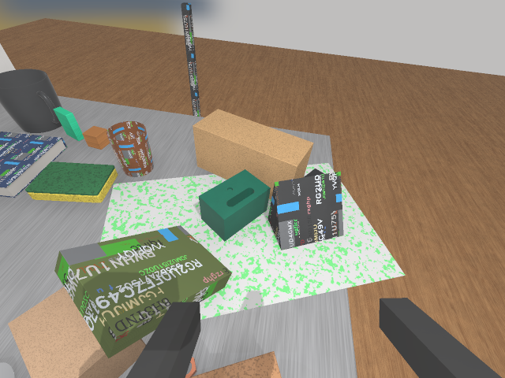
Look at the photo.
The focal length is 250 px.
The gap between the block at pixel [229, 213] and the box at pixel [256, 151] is 0.9cm.
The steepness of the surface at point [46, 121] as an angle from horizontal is 84°.
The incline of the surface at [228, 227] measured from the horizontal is 90°.
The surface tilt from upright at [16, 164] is 90°.
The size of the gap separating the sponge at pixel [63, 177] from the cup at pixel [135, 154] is 1.0cm.
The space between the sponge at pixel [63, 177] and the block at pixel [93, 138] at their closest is 7.2cm.
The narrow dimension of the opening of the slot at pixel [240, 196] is 1.4cm.
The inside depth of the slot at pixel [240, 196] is 2.1cm.
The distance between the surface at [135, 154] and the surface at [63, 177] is 12.3cm.
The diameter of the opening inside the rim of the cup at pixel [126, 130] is 6.0cm.
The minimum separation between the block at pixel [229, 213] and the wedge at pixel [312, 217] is 1.4cm.
